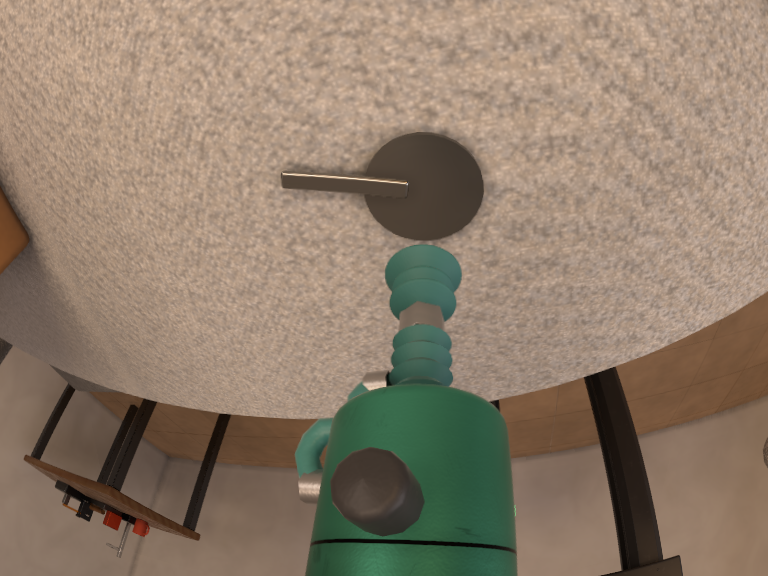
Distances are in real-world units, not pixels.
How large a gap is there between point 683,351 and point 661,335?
165.4cm

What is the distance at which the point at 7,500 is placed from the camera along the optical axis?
1323 mm

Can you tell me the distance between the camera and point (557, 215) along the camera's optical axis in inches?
7.51

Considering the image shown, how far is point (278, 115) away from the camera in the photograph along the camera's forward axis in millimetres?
168

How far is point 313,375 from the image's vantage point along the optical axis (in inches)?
12.13

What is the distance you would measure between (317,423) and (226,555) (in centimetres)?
291.7

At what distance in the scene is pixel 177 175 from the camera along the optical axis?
0.192 metres

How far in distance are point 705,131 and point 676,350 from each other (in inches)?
68.55

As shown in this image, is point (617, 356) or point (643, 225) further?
point (617, 356)

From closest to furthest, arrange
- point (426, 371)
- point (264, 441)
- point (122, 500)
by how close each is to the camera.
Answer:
1. point (426, 371)
2. point (122, 500)
3. point (264, 441)

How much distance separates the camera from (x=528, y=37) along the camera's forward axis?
0.133m

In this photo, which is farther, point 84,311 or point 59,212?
point 84,311

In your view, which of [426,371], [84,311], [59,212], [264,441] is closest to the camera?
[426,371]

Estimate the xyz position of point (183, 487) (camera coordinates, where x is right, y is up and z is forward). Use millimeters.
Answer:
(-1656, -1648, 2598)

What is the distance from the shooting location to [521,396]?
166.6 cm

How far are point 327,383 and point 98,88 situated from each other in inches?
10.78

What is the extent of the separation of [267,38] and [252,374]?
0.264m

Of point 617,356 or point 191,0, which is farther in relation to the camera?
point 617,356

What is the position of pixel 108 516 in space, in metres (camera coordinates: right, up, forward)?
(-1.300, -1.078, 1.267)

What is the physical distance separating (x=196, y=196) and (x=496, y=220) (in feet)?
0.555

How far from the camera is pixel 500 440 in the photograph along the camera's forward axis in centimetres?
6.8

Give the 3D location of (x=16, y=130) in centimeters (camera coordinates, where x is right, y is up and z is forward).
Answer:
(-25.8, 11.0, 16.6)

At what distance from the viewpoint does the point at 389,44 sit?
0.142 m
